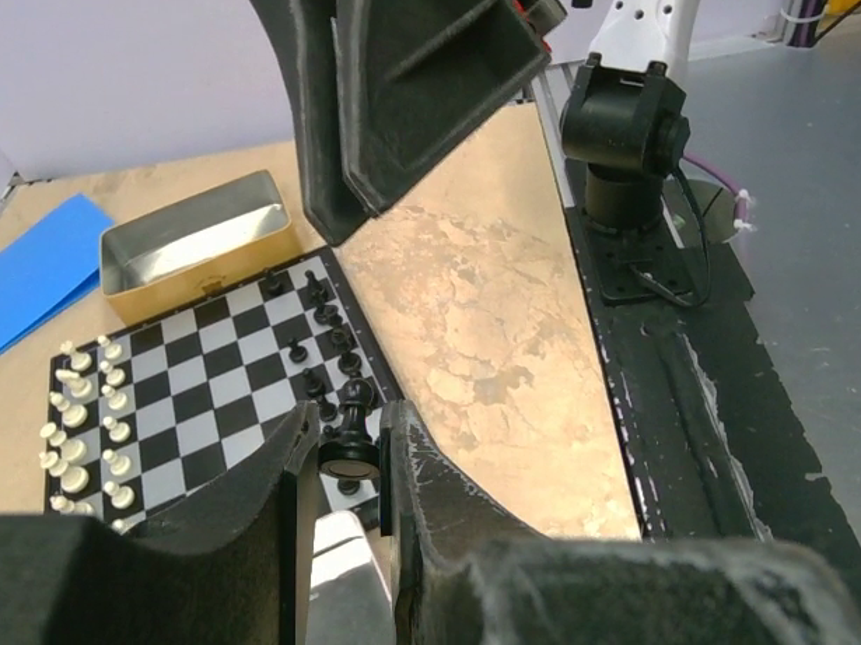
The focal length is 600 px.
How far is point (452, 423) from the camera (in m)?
0.45
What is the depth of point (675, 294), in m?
0.47
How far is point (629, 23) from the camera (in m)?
0.43
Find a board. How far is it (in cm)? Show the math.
Pixel: (212, 386)
Opposite edges: (87, 448), (371, 333)
Size in pixels = sqrt((371 - 87)^2 + (448 - 333)^2) = 306 px
Physical size: about 24.6 cm
Distance from the camera = focal length * physical size / size in pixels = 600 * 24.6 / 306 = 48.2 cm
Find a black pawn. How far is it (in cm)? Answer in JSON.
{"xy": [298, 351], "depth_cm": 50.1}
